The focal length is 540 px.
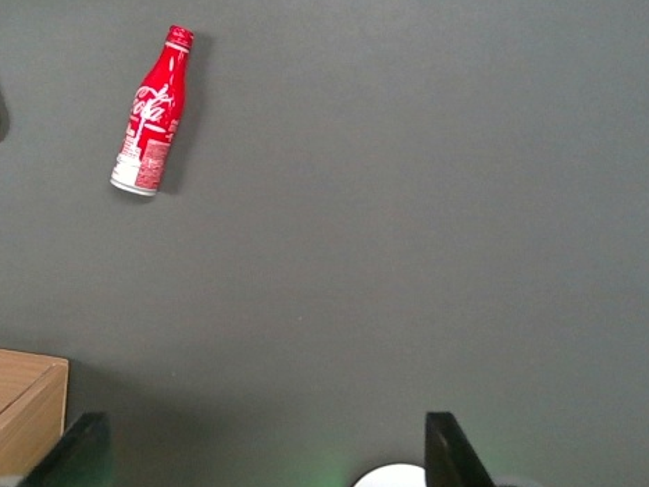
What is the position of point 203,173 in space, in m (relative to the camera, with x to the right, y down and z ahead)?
(-0.147, -0.085, 0.642)

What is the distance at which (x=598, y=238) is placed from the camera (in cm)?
70.2

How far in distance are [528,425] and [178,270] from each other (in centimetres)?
51.5

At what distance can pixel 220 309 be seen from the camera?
67.6 centimetres

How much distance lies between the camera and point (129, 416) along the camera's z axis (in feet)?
2.274

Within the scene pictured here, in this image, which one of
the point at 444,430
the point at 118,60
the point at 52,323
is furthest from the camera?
the point at 52,323

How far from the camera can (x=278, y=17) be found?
2.018 feet

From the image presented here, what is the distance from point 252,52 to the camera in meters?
0.620

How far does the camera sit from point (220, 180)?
2.118 feet

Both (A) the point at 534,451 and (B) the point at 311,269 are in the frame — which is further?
(A) the point at 534,451

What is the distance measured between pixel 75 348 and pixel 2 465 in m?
0.168

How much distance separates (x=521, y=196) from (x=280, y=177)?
0.995 ft

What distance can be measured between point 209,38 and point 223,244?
0.244 m

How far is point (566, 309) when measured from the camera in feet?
2.353

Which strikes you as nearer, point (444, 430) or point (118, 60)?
point (444, 430)

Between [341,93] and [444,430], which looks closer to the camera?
[444,430]

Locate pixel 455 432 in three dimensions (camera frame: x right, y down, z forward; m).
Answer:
(0.030, 0.044, 0.127)

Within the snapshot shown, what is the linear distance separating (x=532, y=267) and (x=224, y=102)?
44.0cm

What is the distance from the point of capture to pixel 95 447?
128 mm

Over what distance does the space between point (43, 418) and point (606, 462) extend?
74.9 centimetres

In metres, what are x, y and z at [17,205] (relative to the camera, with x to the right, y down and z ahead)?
(-0.374, -0.047, 0.629)

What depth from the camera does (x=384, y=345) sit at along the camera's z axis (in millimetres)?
704

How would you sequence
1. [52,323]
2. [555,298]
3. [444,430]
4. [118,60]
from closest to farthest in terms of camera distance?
[444,430] → [118,60] → [52,323] → [555,298]
